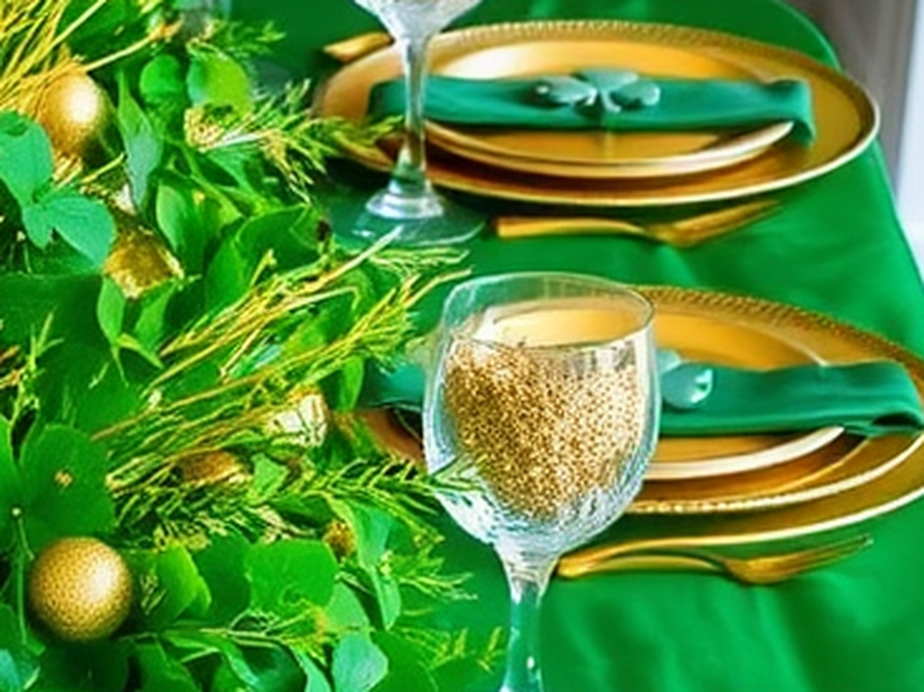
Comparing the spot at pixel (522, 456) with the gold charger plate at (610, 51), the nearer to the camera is the spot at pixel (522, 456).
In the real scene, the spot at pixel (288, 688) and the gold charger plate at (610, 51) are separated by 3.8ft, point to point.
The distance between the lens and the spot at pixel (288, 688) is 6.1ft.
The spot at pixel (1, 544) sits 6.2ft from the camera.
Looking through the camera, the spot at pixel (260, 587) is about 6.0ft away.
